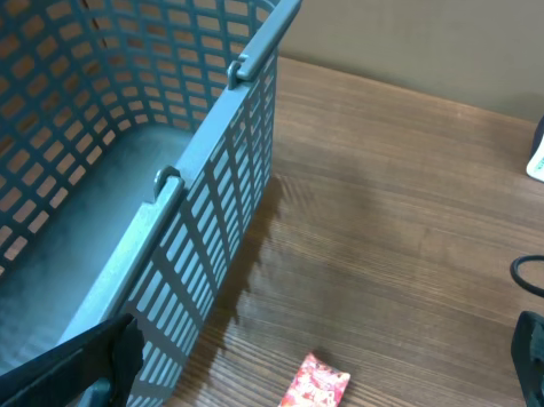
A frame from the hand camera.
I'm aiming for the small red packet: left or right from here?
A. left
B. right
A
How far forward along the approach axis does the small red packet sit relative to the gripper's fingertips?
A. 32.0 centimeters
B. 17.8 centimeters
C. 9.8 centimeters
B
What's the tool-frame vertical offset between the gripper's line and the small red packet?
A. up by 25.9 centimeters
B. down by 25.9 centimeters
B
